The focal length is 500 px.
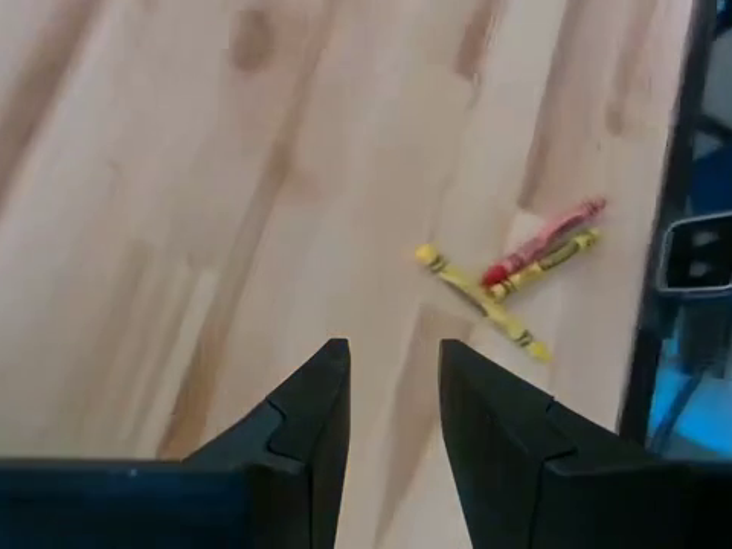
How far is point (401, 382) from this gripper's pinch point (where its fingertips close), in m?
0.133

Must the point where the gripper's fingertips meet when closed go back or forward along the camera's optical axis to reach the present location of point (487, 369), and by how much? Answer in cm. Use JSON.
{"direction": "back", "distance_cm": 2.2}

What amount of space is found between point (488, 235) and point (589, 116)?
0.344ft

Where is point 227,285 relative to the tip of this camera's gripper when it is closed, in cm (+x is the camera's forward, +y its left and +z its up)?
(10.7, 6.8, 1.5)

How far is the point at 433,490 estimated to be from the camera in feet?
0.778

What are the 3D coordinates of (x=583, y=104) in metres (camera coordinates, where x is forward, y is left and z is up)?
(0.295, -0.129, 0.101)

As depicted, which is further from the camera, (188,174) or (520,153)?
(520,153)

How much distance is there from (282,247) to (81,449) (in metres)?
0.116

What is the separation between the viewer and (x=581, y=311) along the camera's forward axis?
0.911 ft

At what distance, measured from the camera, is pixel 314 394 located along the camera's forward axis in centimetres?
7.6

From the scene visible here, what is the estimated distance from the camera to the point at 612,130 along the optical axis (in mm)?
300

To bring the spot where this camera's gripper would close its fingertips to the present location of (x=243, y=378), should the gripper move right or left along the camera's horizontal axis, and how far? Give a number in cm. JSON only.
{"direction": "left", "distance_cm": 6.1}

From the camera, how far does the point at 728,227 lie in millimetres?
259

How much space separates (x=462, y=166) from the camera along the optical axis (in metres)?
0.263

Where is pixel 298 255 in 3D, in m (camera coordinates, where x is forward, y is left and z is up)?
(0.229, 0.031, 0.009)

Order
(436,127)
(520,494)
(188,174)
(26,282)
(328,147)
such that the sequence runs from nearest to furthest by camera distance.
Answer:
(520,494), (26,282), (188,174), (328,147), (436,127)

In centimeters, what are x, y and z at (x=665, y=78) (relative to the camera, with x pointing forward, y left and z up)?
(32.1, -19.3, 12.6)

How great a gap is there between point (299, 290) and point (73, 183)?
4.11 inches

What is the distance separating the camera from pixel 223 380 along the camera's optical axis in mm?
211

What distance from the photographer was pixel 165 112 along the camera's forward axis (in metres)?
0.216

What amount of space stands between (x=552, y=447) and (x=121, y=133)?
0.212 m

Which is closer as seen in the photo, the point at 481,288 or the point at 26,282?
the point at 26,282

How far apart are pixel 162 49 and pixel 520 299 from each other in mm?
213

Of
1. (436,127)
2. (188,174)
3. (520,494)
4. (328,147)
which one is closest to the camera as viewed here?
(520,494)

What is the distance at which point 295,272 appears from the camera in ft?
0.745

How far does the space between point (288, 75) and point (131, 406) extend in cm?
16.6

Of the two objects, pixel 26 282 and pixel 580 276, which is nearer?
pixel 26 282
